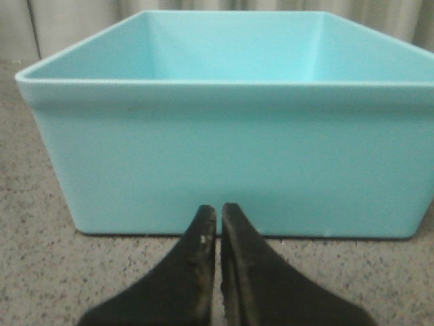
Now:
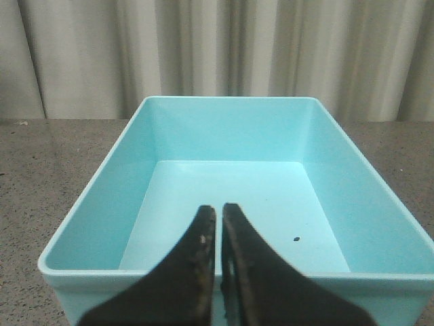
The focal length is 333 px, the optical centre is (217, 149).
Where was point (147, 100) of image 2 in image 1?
[142, 14]
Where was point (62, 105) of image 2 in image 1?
[56, 45]
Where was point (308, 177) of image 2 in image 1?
hidden
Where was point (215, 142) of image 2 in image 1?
[218, 64]
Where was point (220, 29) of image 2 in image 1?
out of view
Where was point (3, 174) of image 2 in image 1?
out of view
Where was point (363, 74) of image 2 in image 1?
[372, 13]
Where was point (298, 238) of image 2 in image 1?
hidden
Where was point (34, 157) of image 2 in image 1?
hidden
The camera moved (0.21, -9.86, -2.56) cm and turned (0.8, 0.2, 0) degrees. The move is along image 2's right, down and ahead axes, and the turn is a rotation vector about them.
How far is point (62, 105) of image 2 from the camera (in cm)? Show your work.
Same point in image 1: (56, 45)
Lens distortion: small
Corrected for the turn = (56, 45) rotated by (-0.8, -0.2, 0) degrees = (55, 50)
Parallax in y = 50 − 105 = -55 px
Pixels from centre = 50 − 149 = -99 px
Depth = (focal length × move down − pixels from centre × move ahead) ÷ parallax = (333 × (-9.86) − (-99) × (-2.56)) ÷ (-55) = (-3283.38 − 253.44) ÷ (-55) = -3536.82 ÷ (-55) = 64.3 cm
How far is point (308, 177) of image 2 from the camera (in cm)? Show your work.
Same point in image 1: hidden, so can't triangulate
Depth by eye ≈ 45.8 cm
